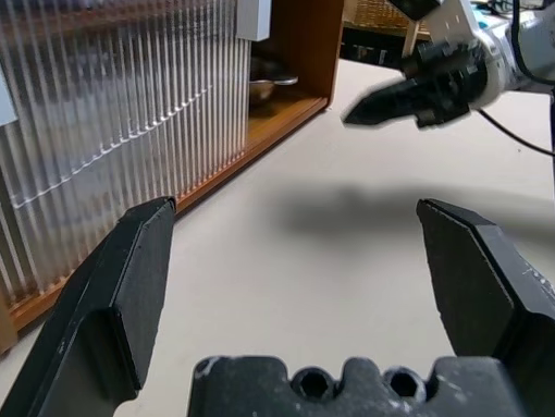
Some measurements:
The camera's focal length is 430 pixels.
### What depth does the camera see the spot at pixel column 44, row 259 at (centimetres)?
25.0 centimetres

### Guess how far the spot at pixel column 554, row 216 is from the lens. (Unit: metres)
0.390 metres

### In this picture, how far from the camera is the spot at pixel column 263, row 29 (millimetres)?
346 millimetres

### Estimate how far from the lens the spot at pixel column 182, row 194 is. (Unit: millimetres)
348 millimetres

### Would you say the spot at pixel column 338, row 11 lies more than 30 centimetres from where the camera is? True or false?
true

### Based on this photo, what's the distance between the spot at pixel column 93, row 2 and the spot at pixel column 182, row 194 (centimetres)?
16.0 centimetres

